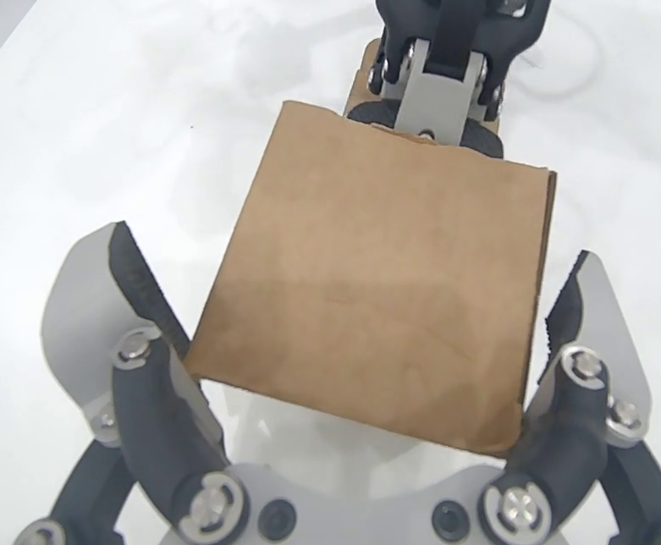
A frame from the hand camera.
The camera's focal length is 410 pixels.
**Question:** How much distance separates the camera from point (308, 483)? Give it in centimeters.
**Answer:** approximately 16.5 cm

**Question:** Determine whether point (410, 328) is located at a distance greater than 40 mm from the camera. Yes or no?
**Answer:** yes

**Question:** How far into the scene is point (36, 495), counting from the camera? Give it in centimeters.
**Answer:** approximately 16.8 cm

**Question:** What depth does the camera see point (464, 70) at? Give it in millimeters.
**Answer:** approximately 103 mm

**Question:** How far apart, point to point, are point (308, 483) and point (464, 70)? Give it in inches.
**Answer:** approximately 6.2 in

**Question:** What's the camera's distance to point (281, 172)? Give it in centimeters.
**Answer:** approximately 11.0 cm

